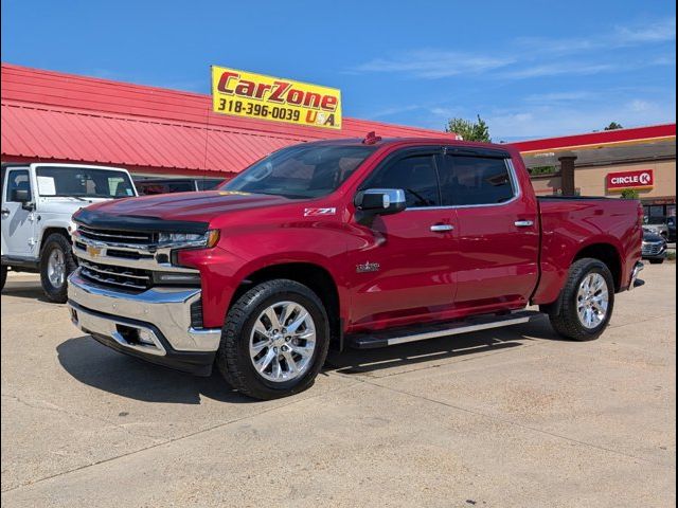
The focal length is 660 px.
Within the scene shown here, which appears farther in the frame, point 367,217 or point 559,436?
point 367,217

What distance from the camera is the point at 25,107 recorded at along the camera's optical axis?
1667 centimetres

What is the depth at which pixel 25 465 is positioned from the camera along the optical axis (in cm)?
353

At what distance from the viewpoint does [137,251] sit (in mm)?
4352

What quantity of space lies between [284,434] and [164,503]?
102cm

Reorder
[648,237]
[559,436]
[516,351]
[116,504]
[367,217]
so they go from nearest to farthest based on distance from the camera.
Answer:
[116,504]
[559,436]
[367,217]
[516,351]
[648,237]

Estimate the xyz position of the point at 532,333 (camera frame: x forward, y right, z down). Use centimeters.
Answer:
(736, 214, 89)

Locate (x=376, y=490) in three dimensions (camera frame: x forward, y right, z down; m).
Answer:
(3.29, 0.19, 1.17)

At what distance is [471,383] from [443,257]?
3.41ft

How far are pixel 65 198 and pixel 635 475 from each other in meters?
7.97

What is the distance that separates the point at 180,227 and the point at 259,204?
2.11 feet

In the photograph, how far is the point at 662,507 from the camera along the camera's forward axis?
126 inches

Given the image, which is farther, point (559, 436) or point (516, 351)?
point (516, 351)

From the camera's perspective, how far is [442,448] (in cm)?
385

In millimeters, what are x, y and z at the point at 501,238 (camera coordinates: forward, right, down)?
(5918, 1450, -137)

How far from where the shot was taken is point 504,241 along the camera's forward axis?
5941 mm

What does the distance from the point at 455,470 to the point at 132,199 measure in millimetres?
3145

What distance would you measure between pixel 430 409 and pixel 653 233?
16.5m

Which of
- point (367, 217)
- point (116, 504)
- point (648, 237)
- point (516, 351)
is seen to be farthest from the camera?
point (648, 237)

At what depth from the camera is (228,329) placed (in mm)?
4352

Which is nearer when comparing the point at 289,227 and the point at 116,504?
the point at 116,504

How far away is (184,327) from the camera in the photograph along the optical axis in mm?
4172

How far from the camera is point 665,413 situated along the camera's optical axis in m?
4.57
